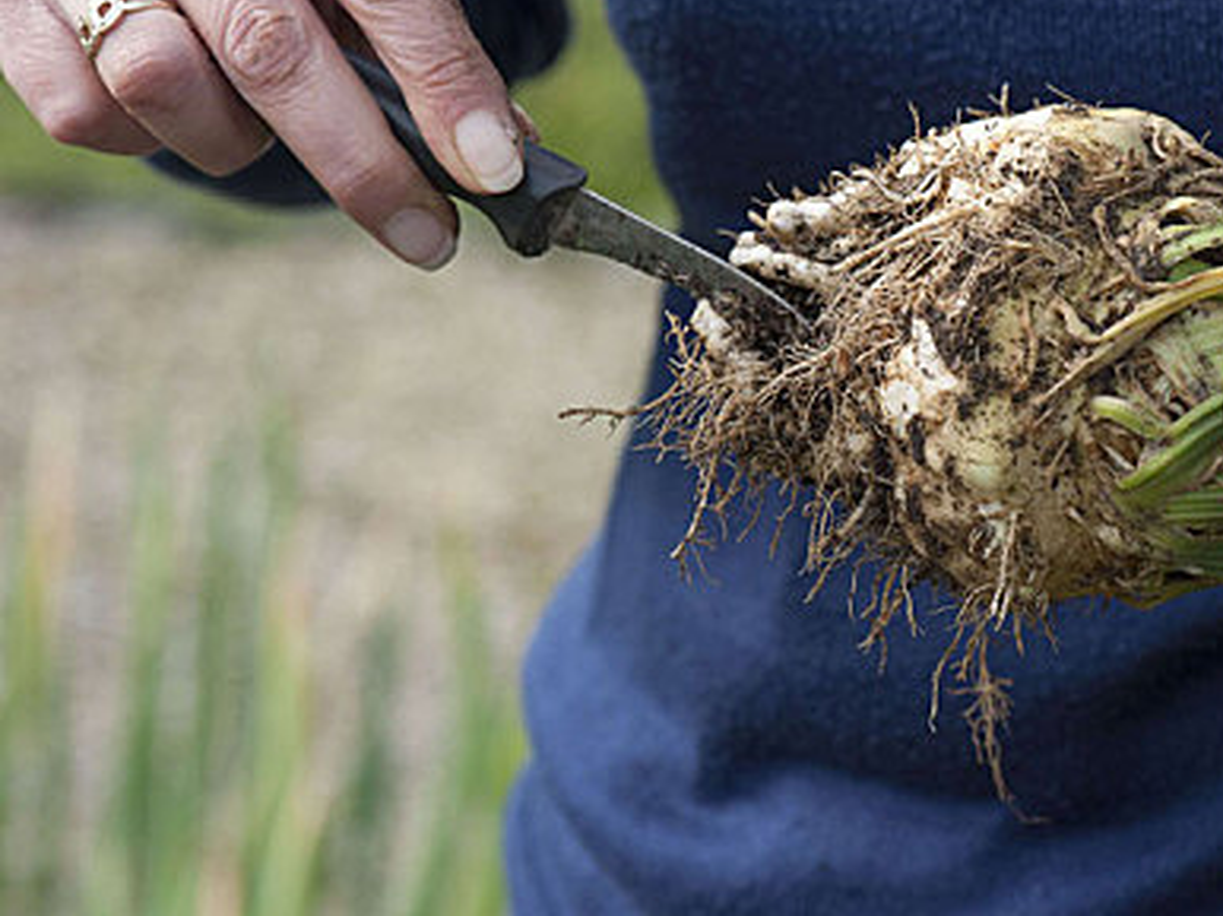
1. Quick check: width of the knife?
0.8 inches.
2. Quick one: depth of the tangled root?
24.7 inches.
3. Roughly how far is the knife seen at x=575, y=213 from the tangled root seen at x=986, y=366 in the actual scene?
3.8 inches.
